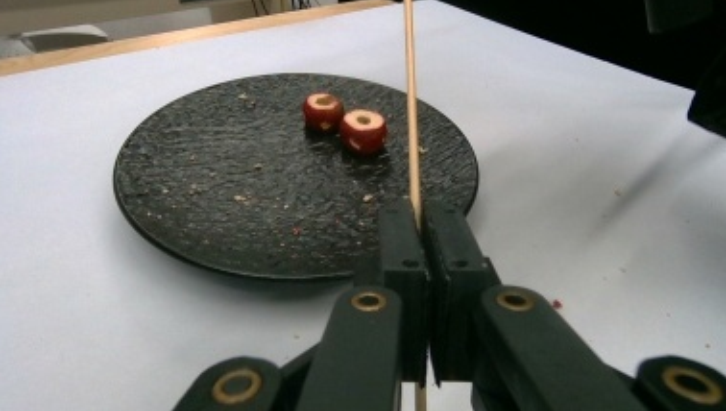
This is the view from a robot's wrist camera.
I'd like to know the distance between the point at (210, 235) and the point at (571, 310). Measure in mm.
Answer:
181 mm.
Is the point at (210, 235) less than 91 mm from the camera?
Answer:
No.
From where this photo was taken, how far away is the point at (381, 335) in mm?
Answer:
62 mm.
Do you think the point at (98, 254) or the point at (423, 150) is closer to the camera?
Answer:
The point at (98, 254).
Which one is more distant from the lens: the point at (58, 325) or the point at (125, 225)?
Answer:
The point at (125, 225).
For this image, determine the depth of the point at (571, 310). Measure in mm.
Answer:
203 mm.
What is the direct line distance between the point at (381, 335) and the point at (98, 254) in mm?
Answer:
200 mm.
